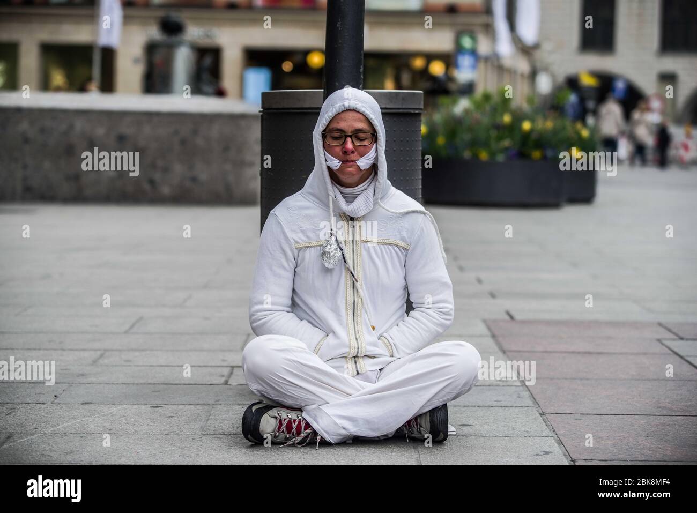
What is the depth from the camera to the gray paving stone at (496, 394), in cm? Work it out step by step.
Edges: (450, 403), (533, 403)
Actual size across the view ≈ 37.3 cm
Size in pixels = 533 − 450 = 83 px
Focal length ≈ 1060 px
Depth = focal length × actual size / size in pixels = 1060 × 37.3 / 83 = 476.4 cm
